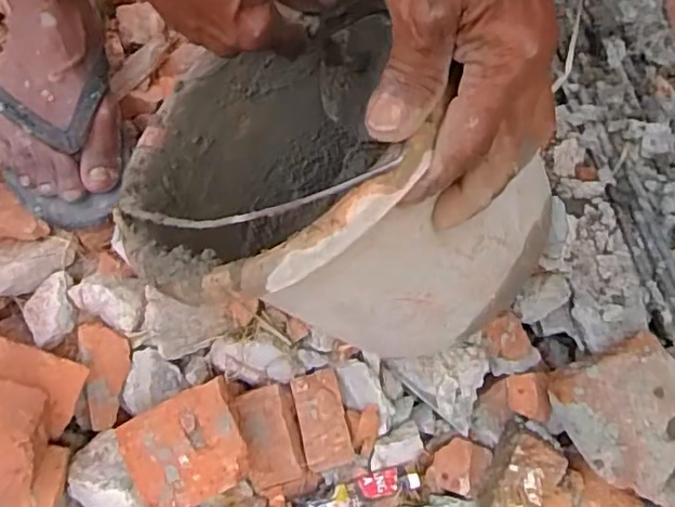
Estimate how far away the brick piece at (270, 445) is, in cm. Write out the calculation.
Edge pixels: (260, 387), (280, 486)
Real size ~ 8.5 cm
Size in the image = sqrt((280 - 260)**2 + (486 - 387)**2) = 101 px
Focal length ~ 640 px
Depth = focal length * real size / size in the image = 640 * 8.5 / 101 = 53.9 cm
